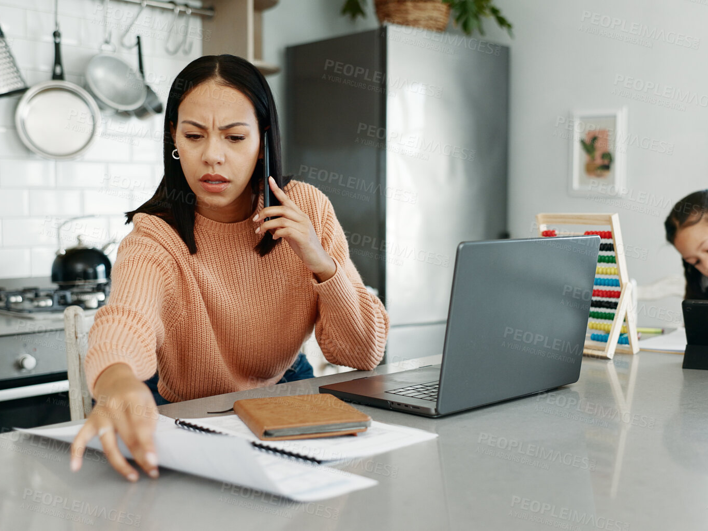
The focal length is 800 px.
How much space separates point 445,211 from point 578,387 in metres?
2.15

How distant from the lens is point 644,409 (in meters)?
1.22

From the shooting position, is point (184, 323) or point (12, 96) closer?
point (184, 323)

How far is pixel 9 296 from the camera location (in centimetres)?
267

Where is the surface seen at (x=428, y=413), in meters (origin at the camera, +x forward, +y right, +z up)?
(1.15, 0.11, -0.21)

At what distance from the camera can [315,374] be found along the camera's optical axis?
3.20m

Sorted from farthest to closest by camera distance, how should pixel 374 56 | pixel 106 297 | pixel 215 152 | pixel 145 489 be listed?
1. pixel 374 56
2. pixel 106 297
3. pixel 215 152
4. pixel 145 489

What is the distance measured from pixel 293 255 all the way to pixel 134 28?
1903mm

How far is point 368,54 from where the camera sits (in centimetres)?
327

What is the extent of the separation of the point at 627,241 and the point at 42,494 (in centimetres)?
293

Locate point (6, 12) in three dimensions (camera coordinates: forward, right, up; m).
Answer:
(2.81, -1.19, 0.87)

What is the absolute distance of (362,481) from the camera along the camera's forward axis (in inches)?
34.5

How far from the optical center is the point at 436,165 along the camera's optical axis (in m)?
3.43

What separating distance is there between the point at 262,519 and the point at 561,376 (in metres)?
0.73

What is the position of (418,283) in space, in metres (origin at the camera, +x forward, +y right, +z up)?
(3.42, 0.28, -0.08)

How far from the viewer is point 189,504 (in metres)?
0.82

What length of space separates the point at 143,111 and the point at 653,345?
2143 millimetres

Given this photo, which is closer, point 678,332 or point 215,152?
point 215,152

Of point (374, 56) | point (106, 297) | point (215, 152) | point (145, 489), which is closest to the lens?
point (145, 489)

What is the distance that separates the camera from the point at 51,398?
2484 mm

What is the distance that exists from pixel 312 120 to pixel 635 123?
1.39 meters

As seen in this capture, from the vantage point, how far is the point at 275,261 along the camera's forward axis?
5.31ft

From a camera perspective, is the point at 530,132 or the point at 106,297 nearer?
the point at 106,297
